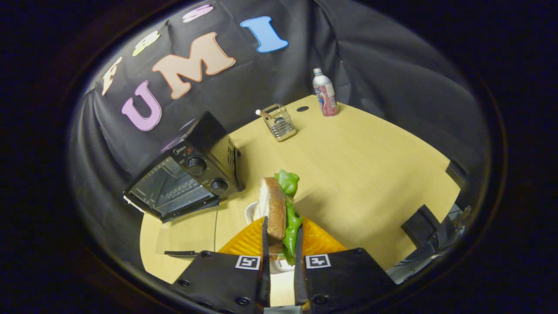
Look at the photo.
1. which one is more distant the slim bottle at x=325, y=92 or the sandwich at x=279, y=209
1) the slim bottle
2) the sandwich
1
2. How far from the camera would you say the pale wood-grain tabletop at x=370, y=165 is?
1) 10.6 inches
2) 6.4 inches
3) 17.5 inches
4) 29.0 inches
1
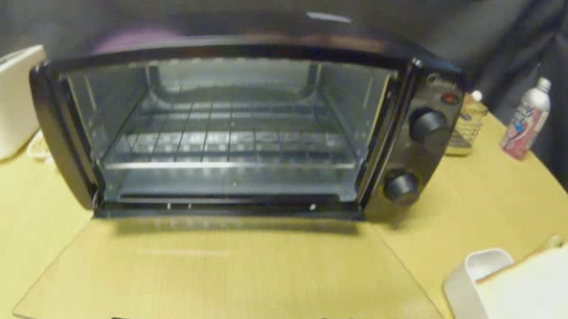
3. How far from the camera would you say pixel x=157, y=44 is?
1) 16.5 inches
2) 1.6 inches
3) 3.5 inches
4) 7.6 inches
4
